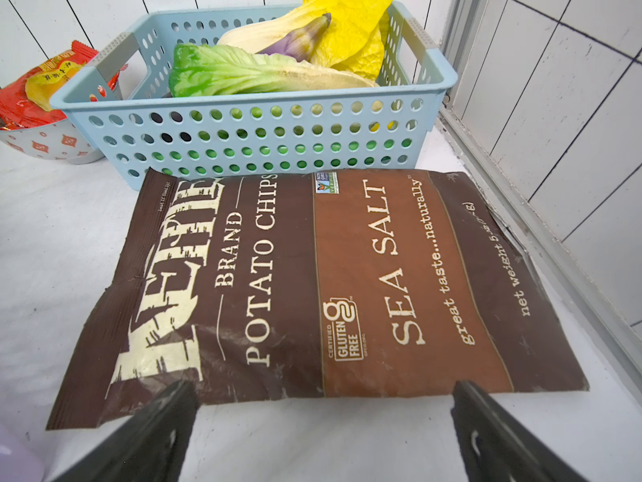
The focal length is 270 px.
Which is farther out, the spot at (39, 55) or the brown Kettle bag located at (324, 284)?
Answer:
the spot at (39, 55)
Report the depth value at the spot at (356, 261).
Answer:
roughly 172 mm
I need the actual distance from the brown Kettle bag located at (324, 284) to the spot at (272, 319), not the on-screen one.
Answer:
roughly 35 mm
